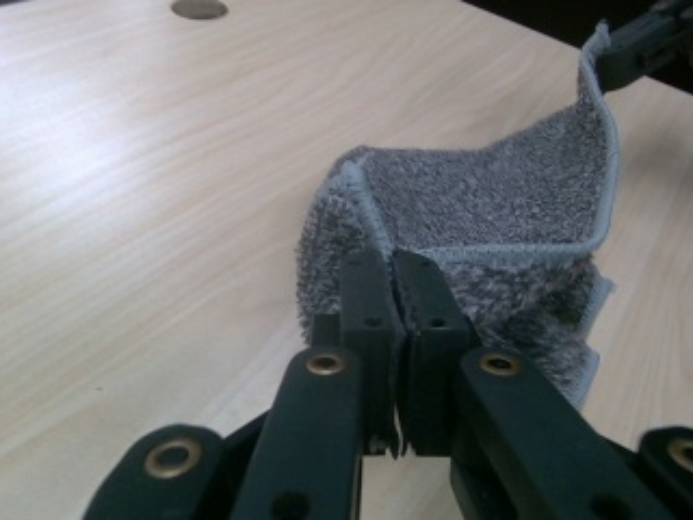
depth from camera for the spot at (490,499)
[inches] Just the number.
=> 2.6
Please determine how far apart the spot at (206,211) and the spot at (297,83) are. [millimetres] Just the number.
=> 152
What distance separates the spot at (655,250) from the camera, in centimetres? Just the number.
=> 28.2
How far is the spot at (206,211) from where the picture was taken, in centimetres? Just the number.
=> 25.0
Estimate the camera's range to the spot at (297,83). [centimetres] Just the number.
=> 35.1
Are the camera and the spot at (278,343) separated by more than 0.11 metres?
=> yes
